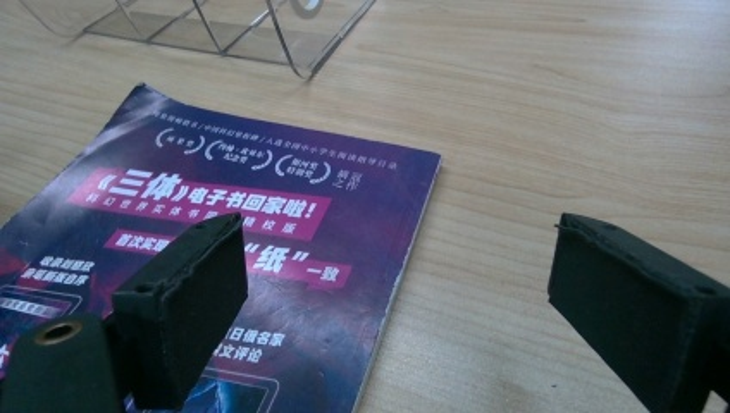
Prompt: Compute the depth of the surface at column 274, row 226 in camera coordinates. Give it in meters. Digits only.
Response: 0.166

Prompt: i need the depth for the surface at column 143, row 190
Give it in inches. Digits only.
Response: 7.4

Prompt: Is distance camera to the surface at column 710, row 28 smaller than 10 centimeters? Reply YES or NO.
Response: NO

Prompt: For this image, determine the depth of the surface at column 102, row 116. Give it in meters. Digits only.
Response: 0.250

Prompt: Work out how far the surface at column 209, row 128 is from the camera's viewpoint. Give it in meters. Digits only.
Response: 0.212

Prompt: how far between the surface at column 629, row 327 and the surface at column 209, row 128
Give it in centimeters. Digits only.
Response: 20.9

